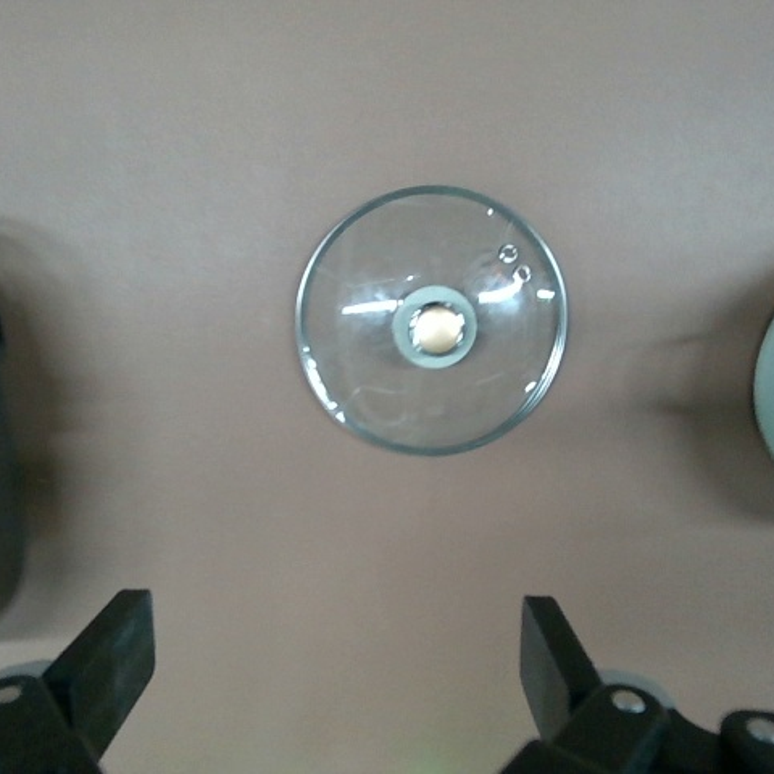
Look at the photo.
(1) From this photo, how wide is the lid located at (431, 299)? (Unit: cm) A rough figure will do. Say it as you would aloud.
Solution: Twenty-four centimetres.
(2) I want to know how far the lid located at (431, 299) is from the camera. (Unit: cm) A rough figure will do. Say it as you would aloud.
Solution: Fifty-five centimetres.
